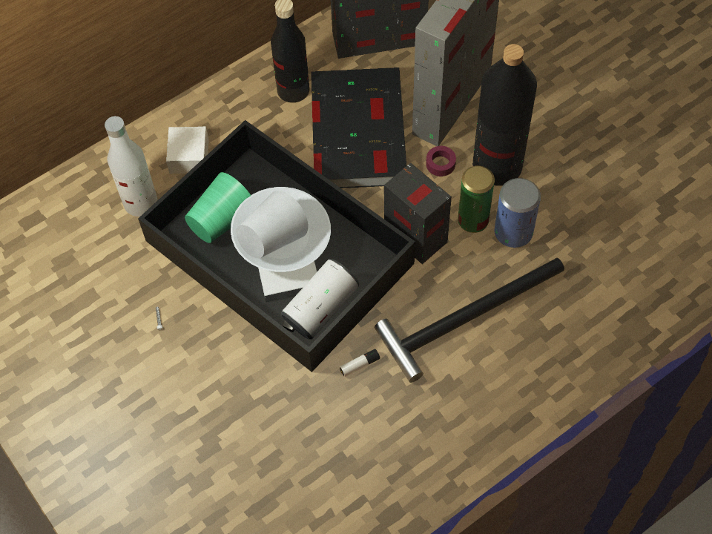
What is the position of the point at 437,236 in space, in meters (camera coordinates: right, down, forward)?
(0.134, -0.051, 1.992)

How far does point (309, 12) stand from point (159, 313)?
90.8cm

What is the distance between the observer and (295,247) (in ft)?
6.543

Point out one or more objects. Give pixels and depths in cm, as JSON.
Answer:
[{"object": "hammer", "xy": [458, 318], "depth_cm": 195.2}, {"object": "cup", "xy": [272, 225], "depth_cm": 191.2}]

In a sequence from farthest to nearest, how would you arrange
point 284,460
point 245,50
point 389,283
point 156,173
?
point 245,50 → point 156,173 → point 389,283 → point 284,460

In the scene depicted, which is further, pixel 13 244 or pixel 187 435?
pixel 13 244

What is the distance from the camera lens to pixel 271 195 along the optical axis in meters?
1.957

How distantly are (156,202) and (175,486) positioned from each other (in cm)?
47.6

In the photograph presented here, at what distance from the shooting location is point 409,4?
2.150 meters

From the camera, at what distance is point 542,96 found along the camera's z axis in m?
2.193

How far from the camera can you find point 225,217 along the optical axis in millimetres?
2005

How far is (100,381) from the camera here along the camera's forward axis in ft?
6.362

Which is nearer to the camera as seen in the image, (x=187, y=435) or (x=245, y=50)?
(x=187, y=435)

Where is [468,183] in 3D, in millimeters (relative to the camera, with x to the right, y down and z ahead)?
(181, -135, 1947)

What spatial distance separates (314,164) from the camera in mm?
2096

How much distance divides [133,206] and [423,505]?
709 millimetres

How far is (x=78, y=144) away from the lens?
2.443 meters

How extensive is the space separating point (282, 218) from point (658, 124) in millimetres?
722
